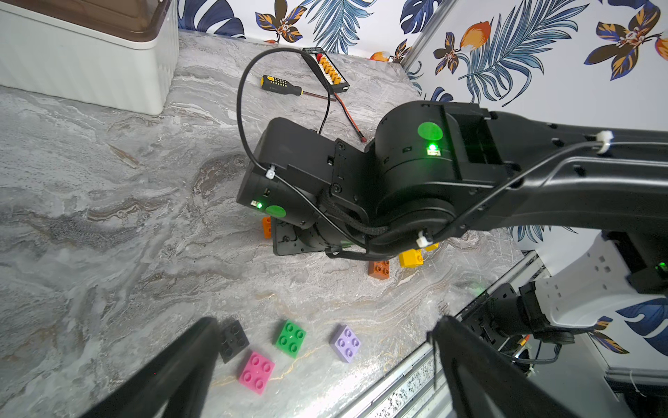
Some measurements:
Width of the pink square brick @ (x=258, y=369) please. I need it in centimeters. 3.2 centimeters
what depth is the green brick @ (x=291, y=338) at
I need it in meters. It's about 0.309 meters away.
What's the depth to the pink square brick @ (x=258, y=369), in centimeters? It's about 28.3 centimeters away.
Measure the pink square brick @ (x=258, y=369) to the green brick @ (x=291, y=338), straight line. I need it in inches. It comes to 1.9 inches.
